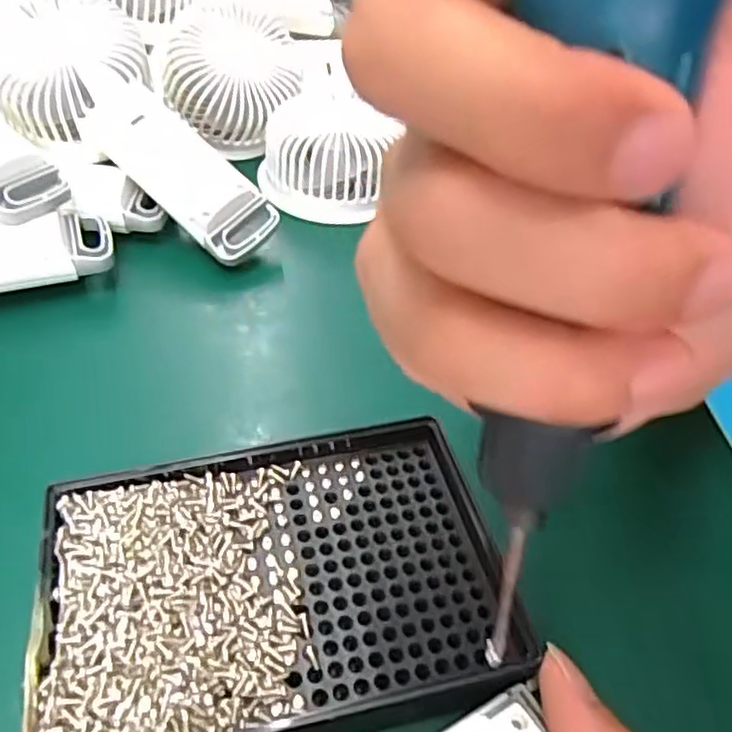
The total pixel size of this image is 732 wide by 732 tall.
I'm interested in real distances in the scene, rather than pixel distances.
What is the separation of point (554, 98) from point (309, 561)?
0.167 metres

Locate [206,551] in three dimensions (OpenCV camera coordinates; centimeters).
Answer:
(-5.1, 5.9, 21.1)

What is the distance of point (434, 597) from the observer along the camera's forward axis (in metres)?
0.211

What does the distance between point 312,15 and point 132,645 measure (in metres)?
0.401

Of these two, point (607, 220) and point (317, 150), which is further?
point (317, 150)

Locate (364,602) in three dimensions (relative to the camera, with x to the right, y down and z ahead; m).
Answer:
(-0.001, 0.072, 0.208)

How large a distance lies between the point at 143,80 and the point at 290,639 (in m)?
0.282

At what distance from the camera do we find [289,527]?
0.728 ft

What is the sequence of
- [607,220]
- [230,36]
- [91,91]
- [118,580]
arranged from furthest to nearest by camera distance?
[230,36] → [91,91] → [118,580] → [607,220]

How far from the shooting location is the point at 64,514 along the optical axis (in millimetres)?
211

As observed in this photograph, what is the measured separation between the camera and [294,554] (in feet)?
0.709

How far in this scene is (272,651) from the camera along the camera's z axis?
0.194 meters

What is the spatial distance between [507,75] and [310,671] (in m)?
0.167

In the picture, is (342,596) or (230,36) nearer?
(342,596)

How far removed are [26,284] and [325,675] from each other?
0.215 meters

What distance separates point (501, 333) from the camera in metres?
0.106

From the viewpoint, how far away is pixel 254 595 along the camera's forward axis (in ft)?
0.670

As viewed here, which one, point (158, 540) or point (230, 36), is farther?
point (230, 36)

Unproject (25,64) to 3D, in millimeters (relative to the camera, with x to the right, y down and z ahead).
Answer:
(-186, -165, 346)

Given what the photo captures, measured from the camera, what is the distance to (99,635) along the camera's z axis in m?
0.188

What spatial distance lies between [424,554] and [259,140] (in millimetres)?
272

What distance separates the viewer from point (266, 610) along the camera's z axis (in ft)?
0.662

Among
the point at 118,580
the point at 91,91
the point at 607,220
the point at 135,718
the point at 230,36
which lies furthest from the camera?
the point at 230,36
